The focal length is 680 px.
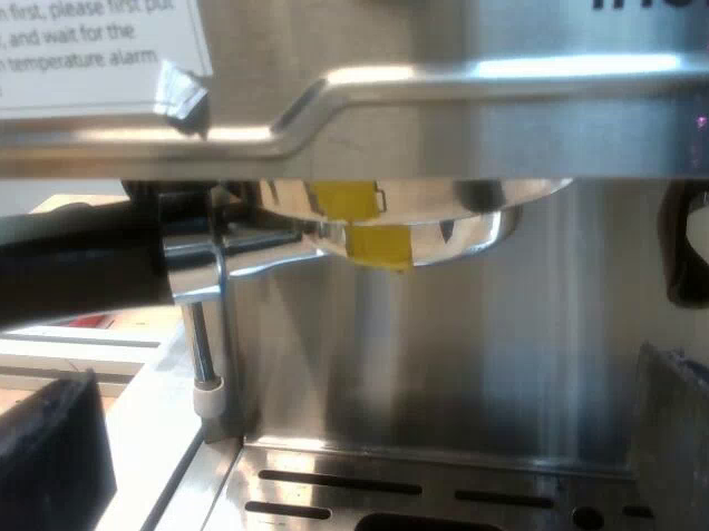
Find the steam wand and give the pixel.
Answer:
(202, 333)

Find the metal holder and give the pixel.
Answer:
[388,227]

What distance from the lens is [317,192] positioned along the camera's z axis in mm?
128

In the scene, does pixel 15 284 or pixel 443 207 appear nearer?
pixel 443 207

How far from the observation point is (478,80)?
0.305 ft

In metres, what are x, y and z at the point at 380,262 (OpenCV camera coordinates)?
(0.006, -0.001, 0.161)

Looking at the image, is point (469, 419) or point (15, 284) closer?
point (15, 284)

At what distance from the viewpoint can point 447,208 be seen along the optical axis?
127mm

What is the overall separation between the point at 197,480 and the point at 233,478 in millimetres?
17

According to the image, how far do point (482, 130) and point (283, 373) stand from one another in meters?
0.192

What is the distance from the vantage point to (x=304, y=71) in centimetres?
9.7

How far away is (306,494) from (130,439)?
94 mm

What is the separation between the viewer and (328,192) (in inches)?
4.99

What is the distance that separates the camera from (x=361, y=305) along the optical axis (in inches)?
9.76

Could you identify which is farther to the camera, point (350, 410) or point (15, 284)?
point (350, 410)

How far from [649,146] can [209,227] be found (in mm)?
118

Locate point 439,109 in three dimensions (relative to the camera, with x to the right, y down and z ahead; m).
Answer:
(0.012, -0.022, 0.096)

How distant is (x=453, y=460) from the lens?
27.1 centimetres

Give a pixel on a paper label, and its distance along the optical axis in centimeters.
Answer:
(98, 49), 10.1 centimeters

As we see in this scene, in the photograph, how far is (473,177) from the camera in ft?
0.333
